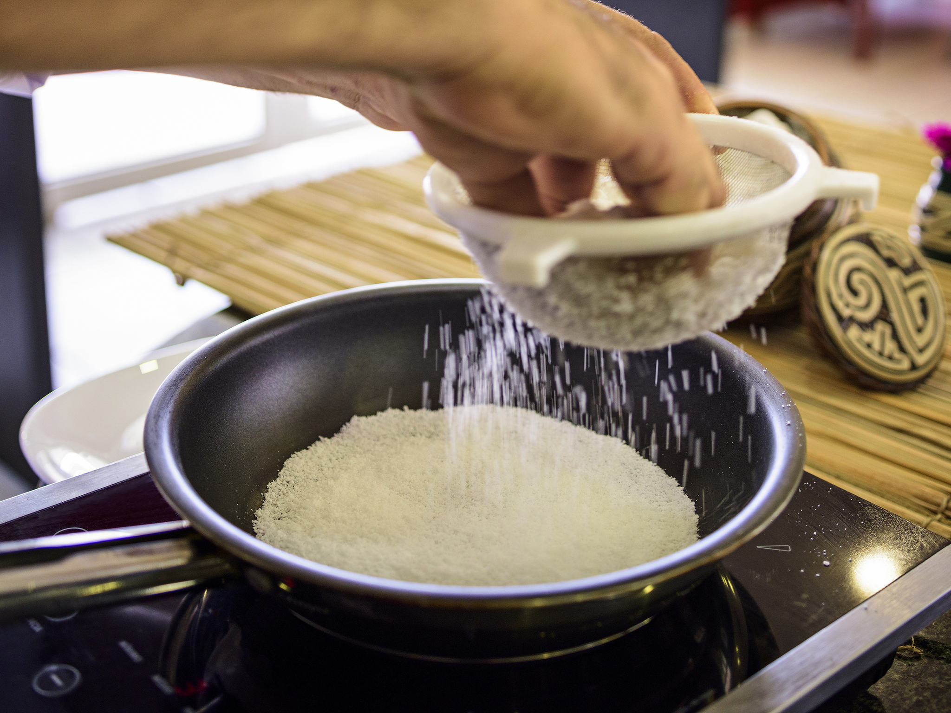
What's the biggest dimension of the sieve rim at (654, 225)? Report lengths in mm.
124 mm
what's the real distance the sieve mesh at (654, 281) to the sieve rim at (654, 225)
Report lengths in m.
0.03 m
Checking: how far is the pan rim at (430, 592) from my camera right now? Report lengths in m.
0.44 m
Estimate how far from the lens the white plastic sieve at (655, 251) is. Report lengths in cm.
44 cm
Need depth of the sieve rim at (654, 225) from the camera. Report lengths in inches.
17 in
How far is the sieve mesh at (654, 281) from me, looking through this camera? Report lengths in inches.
18 in
